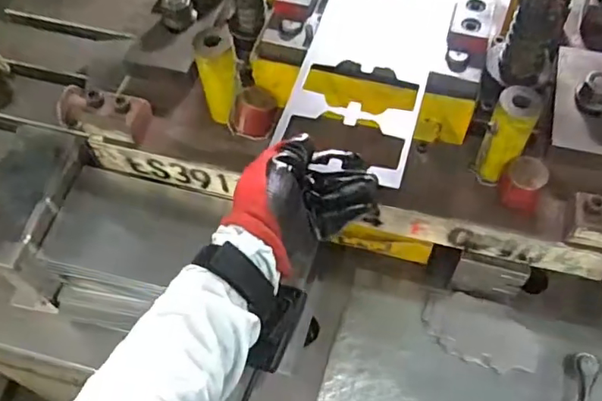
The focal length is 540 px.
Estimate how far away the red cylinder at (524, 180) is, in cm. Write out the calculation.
Edge pixels: (535, 157), (511, 210)
Real size: about 5.8 cm
Size in pixels = sqrt((535 - 511)^2 + (210 - 157)^2) = 58 px
Depth = focal length * real size / size in pixels = 540 * 5.8 / 58 = 54.0 cm
